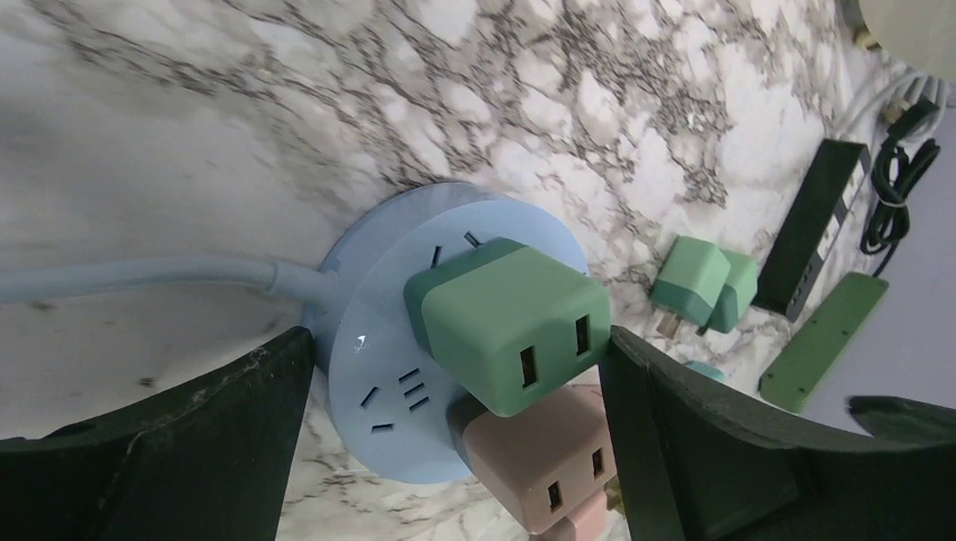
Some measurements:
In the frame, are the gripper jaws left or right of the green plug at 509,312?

left

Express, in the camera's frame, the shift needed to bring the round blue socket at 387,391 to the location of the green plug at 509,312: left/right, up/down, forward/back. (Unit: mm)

right 37 mm, up 27 mm, back 32 mm

